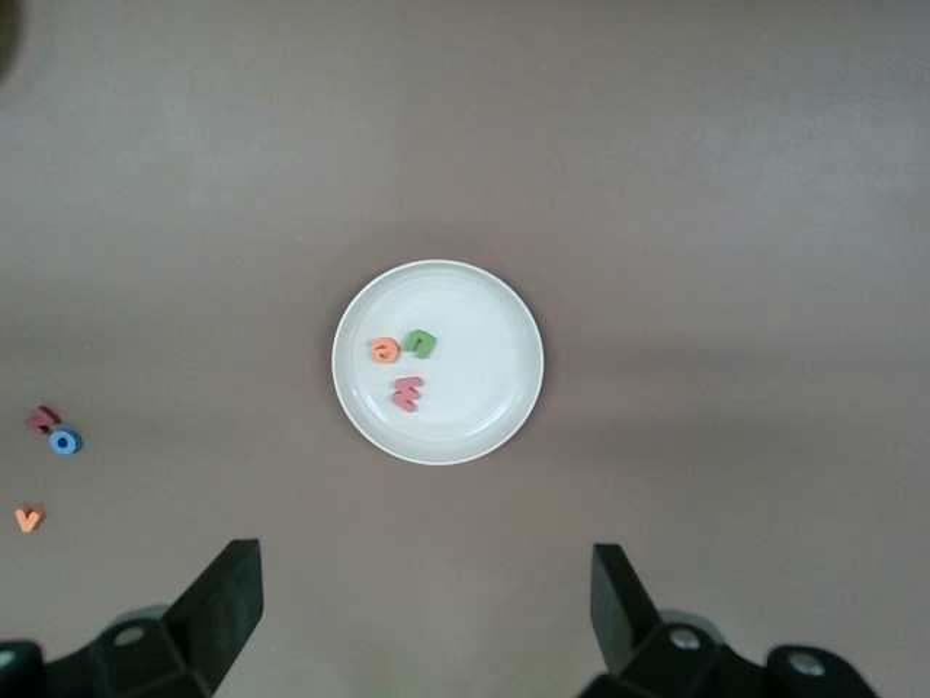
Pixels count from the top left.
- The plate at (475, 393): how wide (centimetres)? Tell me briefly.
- For the plate at (475, 393), the width is 19.8 cm.
